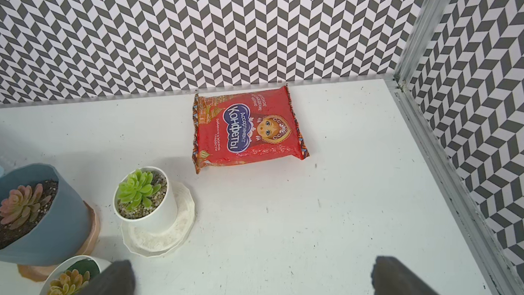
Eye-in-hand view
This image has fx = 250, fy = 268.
**Question:** Do I correct left or right to get aligned with the yellow succulent at (66, 289)? Answer in a sentence.
**Answer:** Relative to the gripper, the yellow succulent at (66, 289) is on the left.

**Question:** whats the distance gripper tips -> the green succulent at (140, 188)
Use centimeters. Answer in a sentence.
**Answer:** The green succulent at (140, 188) is located 34.9 centimetres from the end effector's fingertips.

**Question:** How far forward until the jaws are level with the yellow succulent at (66, 289)? Use centimeters. Answer in a sentence.
**Answer:** Ignoring sideways offset, the yellow succulent at (66, 289) is ahead of the fingertips along the gripper's pointing direction by 15.5 centimetres.

